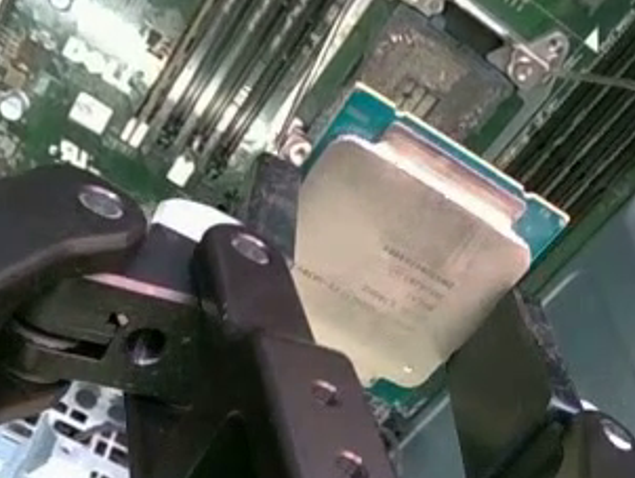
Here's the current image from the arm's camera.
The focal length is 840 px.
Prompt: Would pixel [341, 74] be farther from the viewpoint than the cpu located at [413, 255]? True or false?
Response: True.

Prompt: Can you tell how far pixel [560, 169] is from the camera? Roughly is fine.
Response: 31 cm.

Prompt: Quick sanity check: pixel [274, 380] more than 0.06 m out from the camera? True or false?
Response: True.

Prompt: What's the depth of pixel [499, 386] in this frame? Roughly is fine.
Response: 14 cm.

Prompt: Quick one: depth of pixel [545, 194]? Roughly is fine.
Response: 32 cm.

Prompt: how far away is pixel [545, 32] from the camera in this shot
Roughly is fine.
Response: 29 cm.

